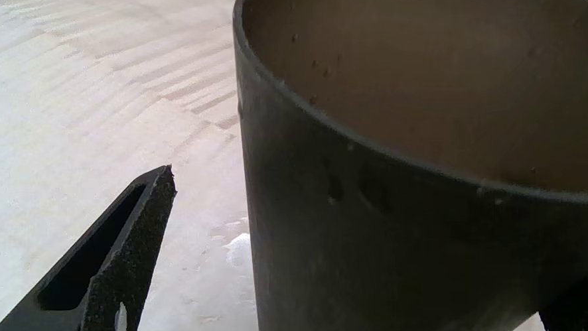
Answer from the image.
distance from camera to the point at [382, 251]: 7 centimeters
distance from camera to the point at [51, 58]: 29 centimeters
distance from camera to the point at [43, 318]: 6 centimeters
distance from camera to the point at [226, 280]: 17 centimeters
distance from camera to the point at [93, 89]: 27 centimeters
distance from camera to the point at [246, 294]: 17 centimeters
